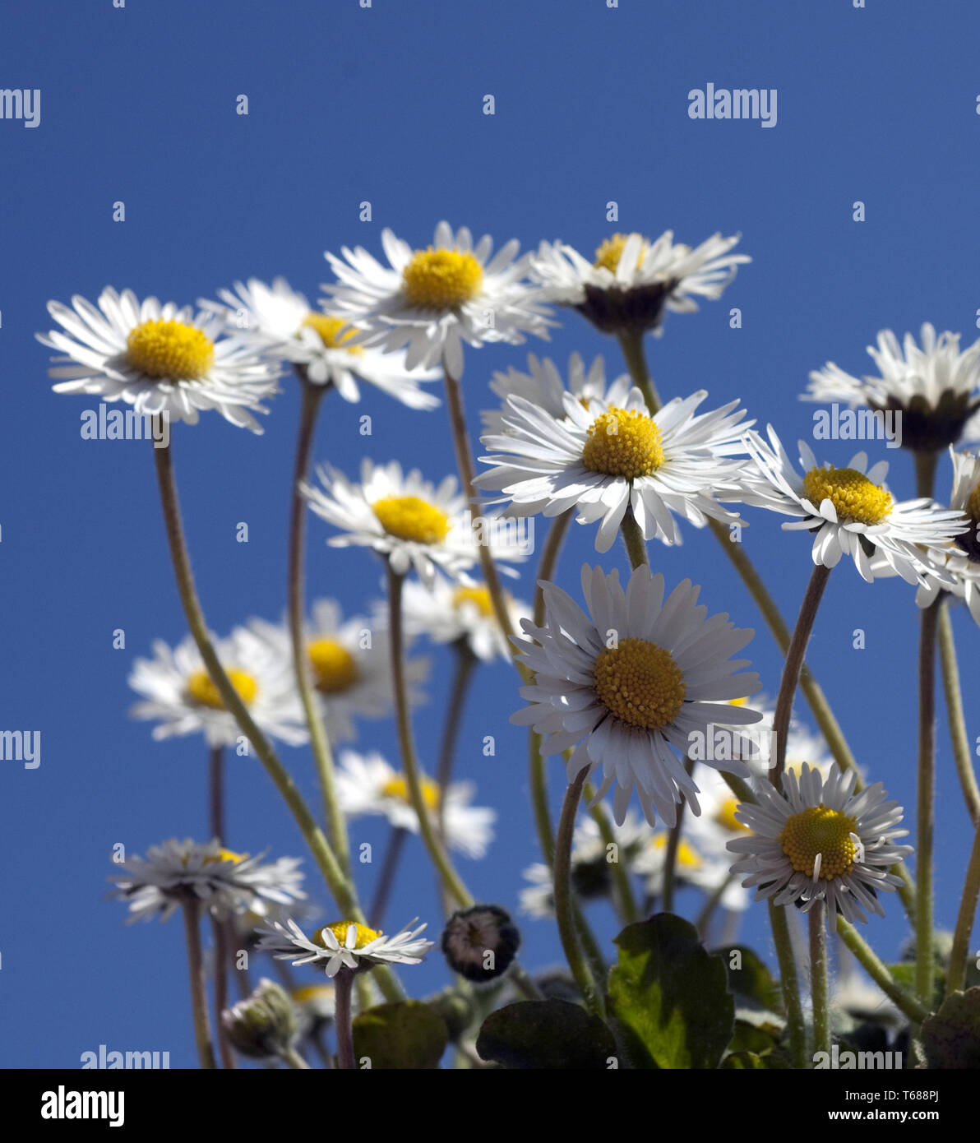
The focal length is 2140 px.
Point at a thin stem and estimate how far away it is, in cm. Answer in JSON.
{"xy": [240, 710], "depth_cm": 21.0}
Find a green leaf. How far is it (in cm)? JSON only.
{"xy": [669, 997], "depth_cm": 18.9}
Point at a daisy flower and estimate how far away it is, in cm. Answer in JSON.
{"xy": [616, 462], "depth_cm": 18.8}
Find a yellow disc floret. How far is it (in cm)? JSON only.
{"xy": [640, 683], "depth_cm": 17.7}
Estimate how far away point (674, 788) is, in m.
0.174
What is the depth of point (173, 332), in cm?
22.3
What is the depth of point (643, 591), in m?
0.177
